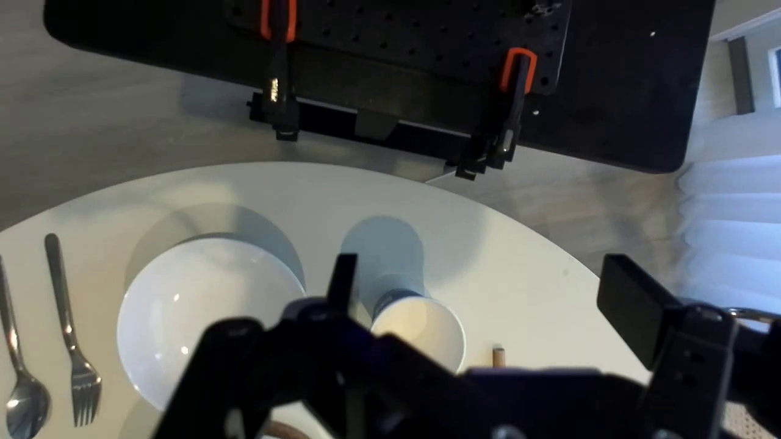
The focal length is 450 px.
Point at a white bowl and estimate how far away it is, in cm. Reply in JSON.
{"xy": [215, 279], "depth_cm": 46.5}
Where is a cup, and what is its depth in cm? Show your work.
Location: (413, 317)
Edge pixels: (376, 303), (465, 346)
Apparent span = sqrt((465 - 376)**2 + (346 - 303)**2) = 99 px
True span ~ 10.8 cm
Depth = focal length * true span / apparent span = 450 * 10.8 / 99 = 49.1 cm
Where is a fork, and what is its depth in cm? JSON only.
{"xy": [85, 378], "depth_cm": 46.5}
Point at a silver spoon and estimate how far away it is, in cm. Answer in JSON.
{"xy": [25, 406], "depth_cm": 45.2}
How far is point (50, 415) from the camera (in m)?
0.464
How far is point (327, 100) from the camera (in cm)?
41.5
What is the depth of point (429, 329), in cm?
50.7
